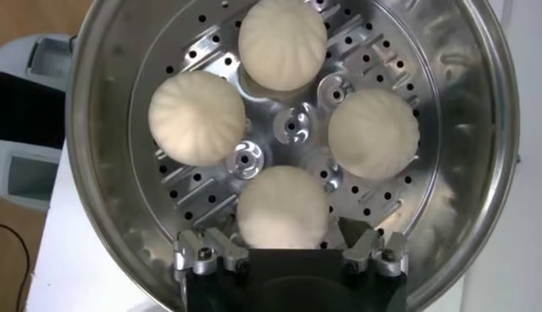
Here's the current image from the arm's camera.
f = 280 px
<question>Estimate the true distance between the surface at x=96, y=292 and the surface at x=124, y=30.</question>
<answer>35.1 cm.</answer>
<question>Give me the depth of the surface at x=386, y=207.</question>
<answer>25.2 cm.</answer>
<question>How far back from the lens is the surface at x=264, y=64?</question>
<answer>21.7 cm.</answer>
<question>Determine the additional camera distance of the surface at x=379, y=60 over the surface at x=96, y=229.</question>
<answer>9.2 cm.</answer>
<question>Need depth of the surface at x=96, y=292 from the camera.</question>
<answer>37.4 cm.</answer>
